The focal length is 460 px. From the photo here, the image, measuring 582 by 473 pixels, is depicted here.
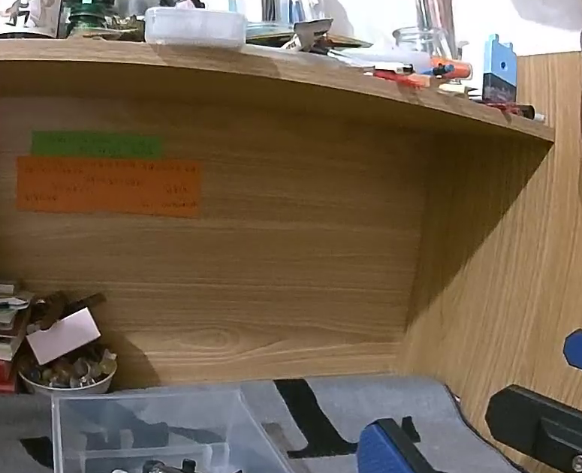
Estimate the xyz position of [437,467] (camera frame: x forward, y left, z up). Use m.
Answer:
(0.427, -0.168, -0.230)

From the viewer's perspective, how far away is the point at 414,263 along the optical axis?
0.651 m

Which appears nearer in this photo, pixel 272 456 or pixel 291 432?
pixel 272 456

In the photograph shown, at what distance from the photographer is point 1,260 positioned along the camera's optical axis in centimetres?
44.0

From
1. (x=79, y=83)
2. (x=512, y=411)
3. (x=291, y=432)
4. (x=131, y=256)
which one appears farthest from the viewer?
(x=131, y=256)

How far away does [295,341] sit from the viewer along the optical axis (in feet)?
1.974

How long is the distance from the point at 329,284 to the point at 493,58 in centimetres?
35.3

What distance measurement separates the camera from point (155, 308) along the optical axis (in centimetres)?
52.1

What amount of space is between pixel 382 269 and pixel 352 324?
0.087 metres

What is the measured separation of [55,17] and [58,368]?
1.090 feet

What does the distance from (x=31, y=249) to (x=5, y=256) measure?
32 mm

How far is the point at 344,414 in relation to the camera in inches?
20.03

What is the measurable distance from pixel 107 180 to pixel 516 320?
48.1cm

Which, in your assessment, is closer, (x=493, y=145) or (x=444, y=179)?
(x=493, y=145)

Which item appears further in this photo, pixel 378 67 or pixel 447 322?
pixel 447 322

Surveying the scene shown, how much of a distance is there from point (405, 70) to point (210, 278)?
0.327m

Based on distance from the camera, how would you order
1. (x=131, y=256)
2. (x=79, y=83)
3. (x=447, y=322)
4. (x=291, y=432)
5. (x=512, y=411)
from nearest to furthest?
(x=512, y=411) < (x=79, y=83) < (x=291, y=432) < (x=131, y=256) < (x=447, y=322)

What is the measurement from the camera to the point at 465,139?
1.837 ft

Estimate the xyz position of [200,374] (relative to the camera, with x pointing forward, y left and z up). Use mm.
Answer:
(557, 112, -174)

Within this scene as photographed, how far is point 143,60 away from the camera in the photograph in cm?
27.0

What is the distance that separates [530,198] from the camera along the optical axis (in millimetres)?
464

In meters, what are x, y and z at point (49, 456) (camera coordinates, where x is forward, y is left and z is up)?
(0.328, 0.203, -0.193)

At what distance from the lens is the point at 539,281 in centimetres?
44.6
